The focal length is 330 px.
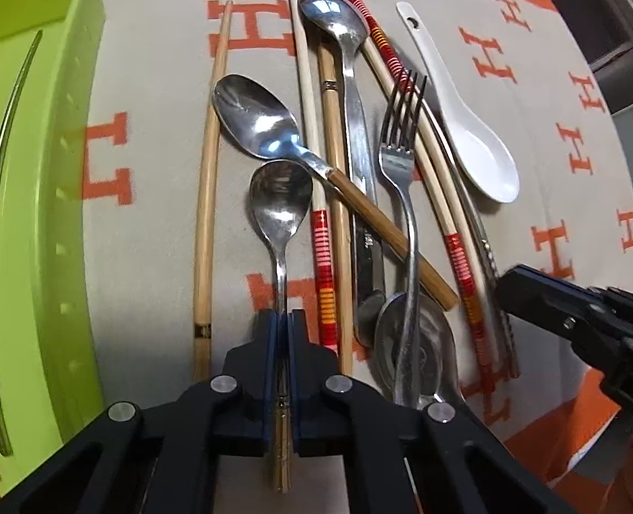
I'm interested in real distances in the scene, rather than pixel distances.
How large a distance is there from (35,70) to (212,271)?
146 millimetres

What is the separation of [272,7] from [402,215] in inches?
5.30

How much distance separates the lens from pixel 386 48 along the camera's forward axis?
15.8 cm

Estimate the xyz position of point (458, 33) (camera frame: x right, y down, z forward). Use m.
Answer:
(0.108, -0.156, 0.185)

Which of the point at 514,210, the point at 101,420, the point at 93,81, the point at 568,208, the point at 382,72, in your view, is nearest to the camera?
the point at 101,420

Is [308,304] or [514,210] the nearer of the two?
[308,304]

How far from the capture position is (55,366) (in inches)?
2.87

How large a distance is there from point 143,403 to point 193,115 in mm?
127

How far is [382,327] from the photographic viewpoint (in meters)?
0.140

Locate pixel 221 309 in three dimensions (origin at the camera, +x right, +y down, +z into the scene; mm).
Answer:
(-37, 21, 128)

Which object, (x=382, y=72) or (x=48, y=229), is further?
(x=382, y=72)

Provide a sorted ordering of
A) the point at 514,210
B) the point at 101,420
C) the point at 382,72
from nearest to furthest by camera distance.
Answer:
the point at 101,420, the point at 382,72, the point at 514,210

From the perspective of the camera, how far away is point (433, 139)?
157 mm

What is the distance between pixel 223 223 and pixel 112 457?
0.324ft

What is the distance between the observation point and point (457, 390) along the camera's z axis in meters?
0.151

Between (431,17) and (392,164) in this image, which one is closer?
(392,164)

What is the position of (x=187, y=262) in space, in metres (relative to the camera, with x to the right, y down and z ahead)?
(-0.051, 0.003, 0.126)

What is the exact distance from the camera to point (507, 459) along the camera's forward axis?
52 mm

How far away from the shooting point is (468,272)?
6.13 inches

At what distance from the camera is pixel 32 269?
0.227 ft

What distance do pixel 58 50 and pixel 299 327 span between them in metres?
0.132

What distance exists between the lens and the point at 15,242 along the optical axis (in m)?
0.102

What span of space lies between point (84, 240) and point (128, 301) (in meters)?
0.032
